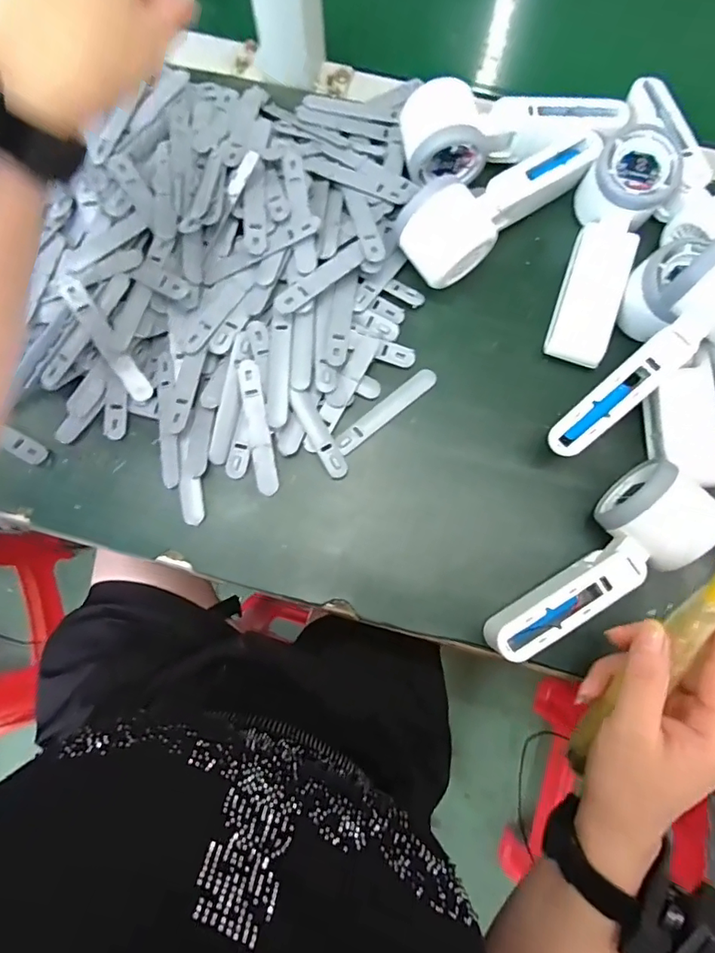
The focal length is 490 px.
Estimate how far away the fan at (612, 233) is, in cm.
36.7
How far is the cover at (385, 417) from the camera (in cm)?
36.2
